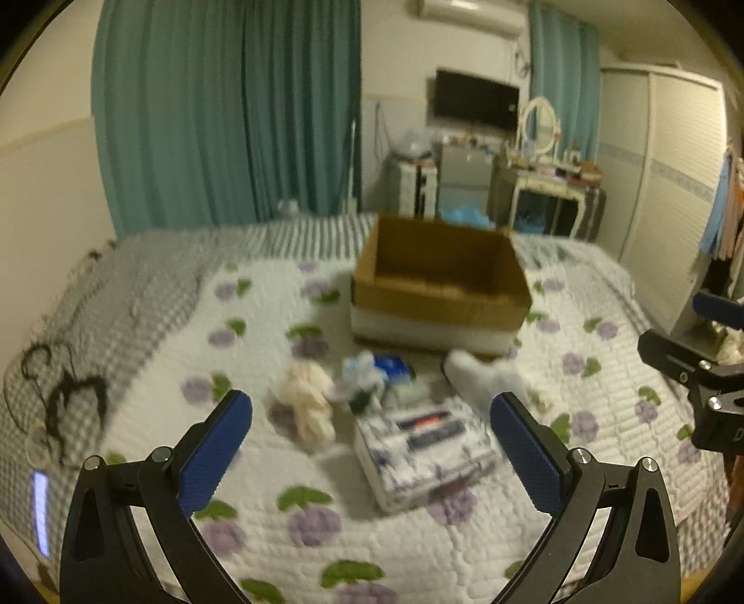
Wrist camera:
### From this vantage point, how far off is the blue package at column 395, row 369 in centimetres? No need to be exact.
The depth is 33 centimeters.

